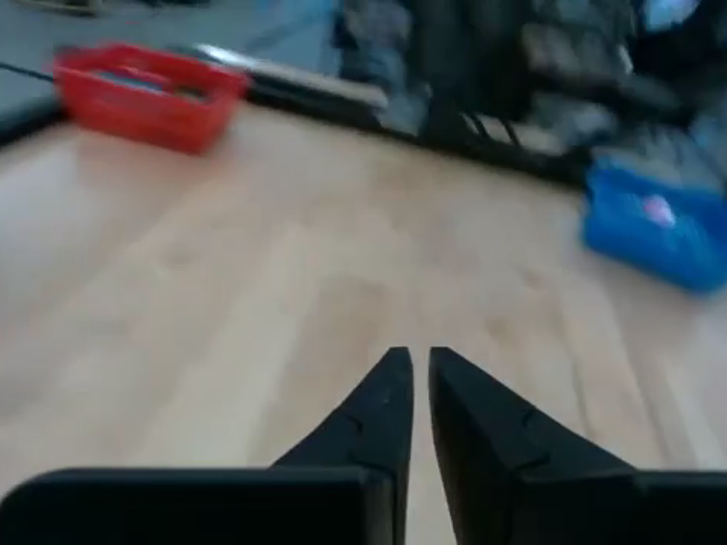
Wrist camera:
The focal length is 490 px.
Query: How much distance separates the camera from the surface at <674, 335> (millimetres)? Format: JSON
Result: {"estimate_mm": 400}
Query: Where along the depth axis is the surface at <108, 135>, counting from the camera (millimetres)? Format: JSON
Result: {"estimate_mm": 478}
Query: The surface at <85, 206> is how far from the camera (millimetres)? Format: JSON
Result: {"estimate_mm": 383}
Query: quick q: the surface at <714, 262> farther from cam than the surface at <547, 227>? Format: JSON
Result: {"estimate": false}
Query: Compare the depth of the surface at <376, 338> and the surface at <164, 180>; which is closer to the camera? Format: JSON
Result: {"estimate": "surface at <376, 338>"}
Query: Checking: how far is the surface at <376, 338> from the surface at <674, 335> (millimetres)? Format: JSON
Result: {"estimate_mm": 260}
Query: Checking: how far is the surface at <85, 206> from the surface at <108, 135> (millimetres)? Format: JSON
Result: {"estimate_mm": 129}
